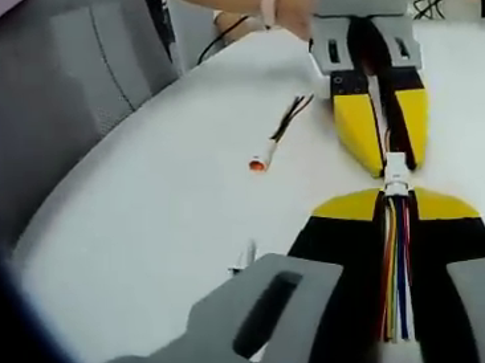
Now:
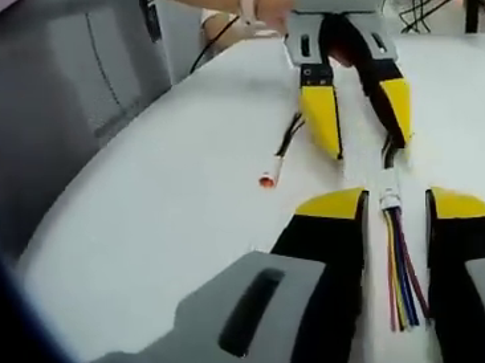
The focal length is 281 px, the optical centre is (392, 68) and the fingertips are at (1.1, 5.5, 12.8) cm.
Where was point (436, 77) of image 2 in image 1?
[449, 60]
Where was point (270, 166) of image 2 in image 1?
[263, 150]
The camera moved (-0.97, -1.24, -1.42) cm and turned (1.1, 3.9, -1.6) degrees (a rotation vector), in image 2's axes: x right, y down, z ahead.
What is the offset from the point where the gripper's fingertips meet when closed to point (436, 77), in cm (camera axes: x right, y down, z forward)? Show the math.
In image 1: (449, 60)
Lens distortion: small
Corrected for the turn = (449, 60) rotated by (-1.1, -3.9, 1.6) degrees = (429, 67)
Disparity in y = 67 − 77 = -10 px
Pixels from centre = 67 − 68 = -1 px
Depth = (focal length × move down − pixels from centre × move ahead) ÷ disparity = (281 × (-1.24) − (-1) × (-1.42)) ÷ (-10) = (-348.44 − 1.42) ÷ (-10) = -349.86 ÷ (-10) = 35.0 cm
Right of the camera ≈ 5.6 cm
Down from the camera ≈ 1.2 cm
From the fingertips = (right, down, depth) − fingertips = (5.6, 1.2, 35.0) − (1.1, 5.5, 12.8) = (4.5, -4.3, 22.2) cm
If I closed now, would that point be between the fingertips? no
